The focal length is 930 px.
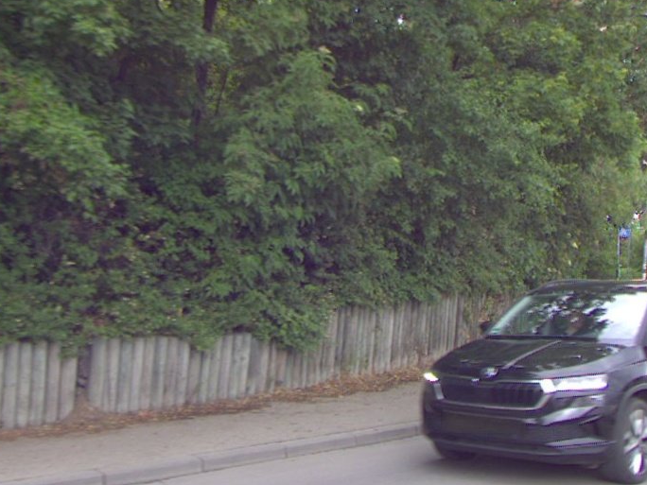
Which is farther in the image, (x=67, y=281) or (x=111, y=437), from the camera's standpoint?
(x=67, y=281)

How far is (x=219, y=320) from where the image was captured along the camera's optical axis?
34.6 feet

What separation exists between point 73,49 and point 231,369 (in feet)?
13.3

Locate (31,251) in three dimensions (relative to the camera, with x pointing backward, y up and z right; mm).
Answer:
(-8566, -79, -2761)

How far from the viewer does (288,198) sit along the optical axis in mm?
10765

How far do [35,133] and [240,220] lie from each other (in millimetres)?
3898

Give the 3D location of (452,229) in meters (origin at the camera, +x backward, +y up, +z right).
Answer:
(-14.10, 0.18, 1.89)

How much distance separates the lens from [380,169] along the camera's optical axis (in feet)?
35.7

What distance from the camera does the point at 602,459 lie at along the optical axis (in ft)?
27.4

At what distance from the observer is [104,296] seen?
9469mm

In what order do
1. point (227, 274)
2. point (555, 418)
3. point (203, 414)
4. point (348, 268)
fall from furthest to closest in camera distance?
point (348, 268), point (227, 274), point (203, 414), point (555, 418)

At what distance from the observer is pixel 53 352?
8.75m

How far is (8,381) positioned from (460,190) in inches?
284

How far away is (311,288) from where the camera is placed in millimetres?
12065

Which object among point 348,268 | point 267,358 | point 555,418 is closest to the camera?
point 555,418

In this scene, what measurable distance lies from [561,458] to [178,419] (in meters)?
3.62

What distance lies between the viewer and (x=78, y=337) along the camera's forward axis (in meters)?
9.17

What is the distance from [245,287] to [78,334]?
2369 millimetres

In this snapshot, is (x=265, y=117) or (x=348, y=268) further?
(x=348, y=268)

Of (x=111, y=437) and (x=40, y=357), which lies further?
(x=40, y=357)

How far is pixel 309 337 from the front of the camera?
11604mm

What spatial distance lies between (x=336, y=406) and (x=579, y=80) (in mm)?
6604

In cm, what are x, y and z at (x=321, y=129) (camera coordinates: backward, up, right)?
(-1110, 128, -5)
